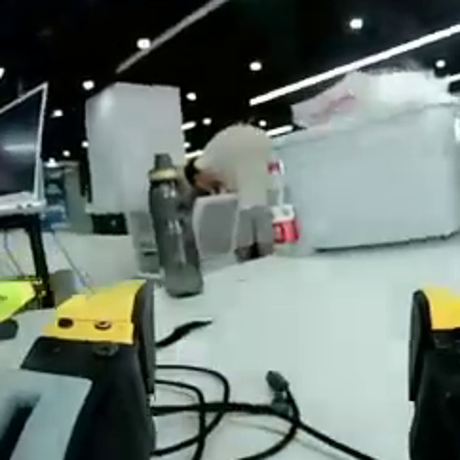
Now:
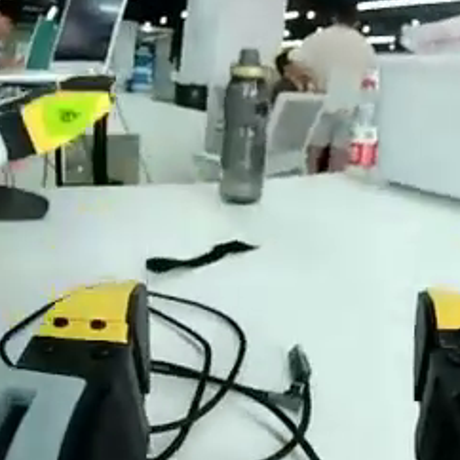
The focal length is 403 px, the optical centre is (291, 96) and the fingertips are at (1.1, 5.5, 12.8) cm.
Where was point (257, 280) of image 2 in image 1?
[222, 343]
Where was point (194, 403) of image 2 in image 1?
[201, 424]
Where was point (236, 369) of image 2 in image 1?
[226, 399]
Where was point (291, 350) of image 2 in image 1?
[267, 374]
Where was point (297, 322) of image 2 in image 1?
[268, 362]
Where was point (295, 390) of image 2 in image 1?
[280, 397]
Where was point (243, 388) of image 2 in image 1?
[237, 405]
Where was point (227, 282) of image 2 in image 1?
[195, 351]
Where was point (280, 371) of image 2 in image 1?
[263, 391]
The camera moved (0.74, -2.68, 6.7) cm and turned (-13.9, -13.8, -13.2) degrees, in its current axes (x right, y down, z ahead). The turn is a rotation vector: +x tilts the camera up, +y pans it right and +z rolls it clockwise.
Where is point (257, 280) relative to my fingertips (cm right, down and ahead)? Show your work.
Same point in image 1: (222, 343)
Lens distortion: too large to triangulate
Estimated depth ≈ 35.6 cm
Right of the camera ≈ -3.2 cm
Down from the camera ≈ 17.6 cm
From the fingertips = (right, down, depth) - fingertips = (-3.2, 17.6, 35.6) - (1.1, 5.5, 12.8) = (-4.3, 12.1, 22.8) cm
Between the fingers? no
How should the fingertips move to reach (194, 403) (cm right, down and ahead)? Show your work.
Same point in image 1: (201, 424)
Lens distortion: large, but it has little effect on this depth
With the camera's turn undone = (201, 424) rotated by (13.9, 13.8, 13.2) degrees = (255, 265)
Parallax in y = 265 - 403 = -138 px
Pixels from centre = 265 - 96 = 169 px
Depth = (focal length × move down - pixels from centre × move ahead) / parallax = (403 × (-2.68) - 169 × 6.7) / (-138) = (-1080.04 - 1132.3) / (-138) = -2212.34 / (-138) = 16.0 cm
Right of the camera ≈ -5.0 cm
Down from the camera ≈ 16.0 cm
From the fingertips = (right, down, depth) - fingertips = (-5.0, 16.0, 16.0) - (1.1, 5.5, 12.8) = (-6.1, 10.5, 3.2) cm
Between the fingers? no
